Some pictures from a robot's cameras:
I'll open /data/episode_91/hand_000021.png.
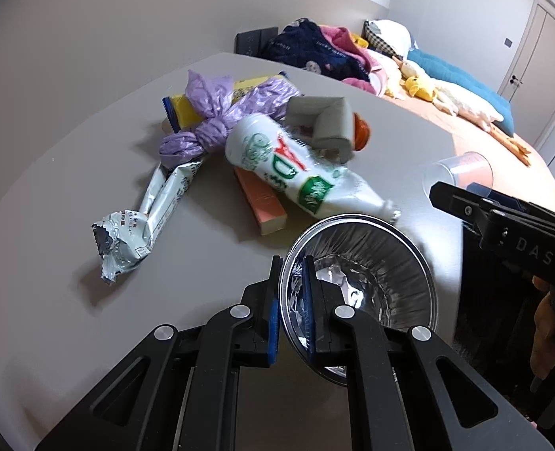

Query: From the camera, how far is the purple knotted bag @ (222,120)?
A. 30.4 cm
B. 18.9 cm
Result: B
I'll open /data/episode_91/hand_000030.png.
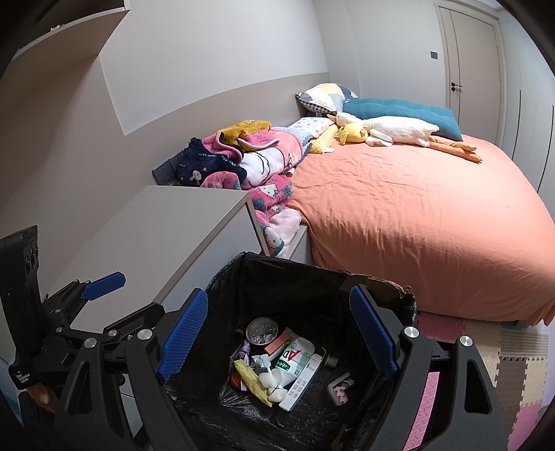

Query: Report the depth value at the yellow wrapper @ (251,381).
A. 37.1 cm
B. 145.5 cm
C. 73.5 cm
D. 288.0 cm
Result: A
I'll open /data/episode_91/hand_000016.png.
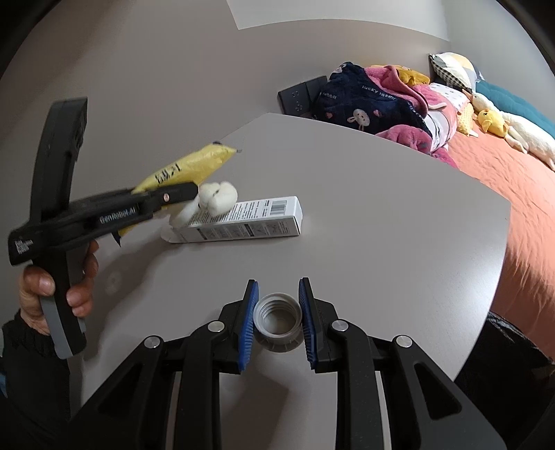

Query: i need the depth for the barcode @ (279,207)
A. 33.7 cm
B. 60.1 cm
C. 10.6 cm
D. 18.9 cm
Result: D
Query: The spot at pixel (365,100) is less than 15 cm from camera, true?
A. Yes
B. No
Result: B
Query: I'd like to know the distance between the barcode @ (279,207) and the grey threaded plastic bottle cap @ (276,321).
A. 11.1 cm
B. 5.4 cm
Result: A
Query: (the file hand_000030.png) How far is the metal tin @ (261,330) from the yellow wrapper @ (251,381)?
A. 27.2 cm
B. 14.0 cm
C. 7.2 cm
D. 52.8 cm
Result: B
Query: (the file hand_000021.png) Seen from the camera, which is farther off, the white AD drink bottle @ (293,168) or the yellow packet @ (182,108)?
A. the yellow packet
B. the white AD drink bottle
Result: A
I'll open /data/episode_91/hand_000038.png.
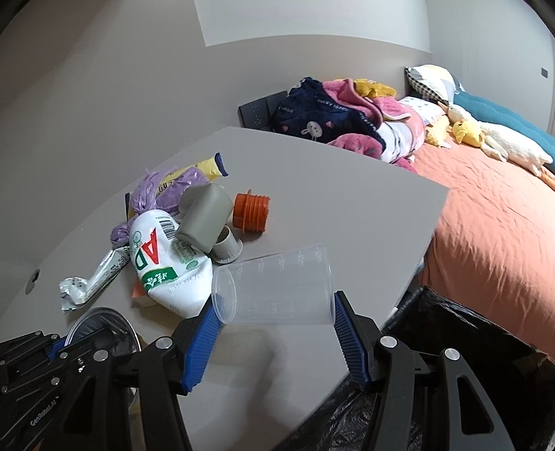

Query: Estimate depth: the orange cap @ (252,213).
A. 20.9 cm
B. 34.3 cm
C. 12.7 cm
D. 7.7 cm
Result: A
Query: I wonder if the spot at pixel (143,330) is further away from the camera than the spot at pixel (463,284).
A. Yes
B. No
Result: B
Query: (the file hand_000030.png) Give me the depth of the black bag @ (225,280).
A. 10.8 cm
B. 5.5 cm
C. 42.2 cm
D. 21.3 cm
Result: C
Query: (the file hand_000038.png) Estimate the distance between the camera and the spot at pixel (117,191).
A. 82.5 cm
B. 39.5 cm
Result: B
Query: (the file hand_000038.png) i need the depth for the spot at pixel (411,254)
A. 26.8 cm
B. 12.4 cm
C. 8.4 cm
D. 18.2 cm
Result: D
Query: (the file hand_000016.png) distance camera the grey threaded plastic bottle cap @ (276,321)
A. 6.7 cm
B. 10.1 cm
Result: B
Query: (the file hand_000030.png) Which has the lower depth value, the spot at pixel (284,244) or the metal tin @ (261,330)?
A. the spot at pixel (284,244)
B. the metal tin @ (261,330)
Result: B
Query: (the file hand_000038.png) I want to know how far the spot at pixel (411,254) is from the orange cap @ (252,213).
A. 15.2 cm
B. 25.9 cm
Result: A
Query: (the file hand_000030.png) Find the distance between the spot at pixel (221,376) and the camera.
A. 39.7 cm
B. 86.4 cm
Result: A
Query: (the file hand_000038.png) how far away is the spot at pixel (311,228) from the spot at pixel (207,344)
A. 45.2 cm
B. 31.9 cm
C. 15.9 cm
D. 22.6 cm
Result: C
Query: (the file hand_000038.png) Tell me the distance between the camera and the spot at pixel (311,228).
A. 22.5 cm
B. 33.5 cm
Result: A
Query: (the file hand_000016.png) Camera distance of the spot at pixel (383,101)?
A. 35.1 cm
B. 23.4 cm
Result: A
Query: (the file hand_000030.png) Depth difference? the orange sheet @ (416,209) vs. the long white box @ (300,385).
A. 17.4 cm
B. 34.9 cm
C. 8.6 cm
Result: B
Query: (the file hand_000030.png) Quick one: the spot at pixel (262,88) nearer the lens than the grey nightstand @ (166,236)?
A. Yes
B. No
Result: B
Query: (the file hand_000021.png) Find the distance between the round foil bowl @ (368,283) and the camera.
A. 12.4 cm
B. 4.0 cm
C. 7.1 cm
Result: A
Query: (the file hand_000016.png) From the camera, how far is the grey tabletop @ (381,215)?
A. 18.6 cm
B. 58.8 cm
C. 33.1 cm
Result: A
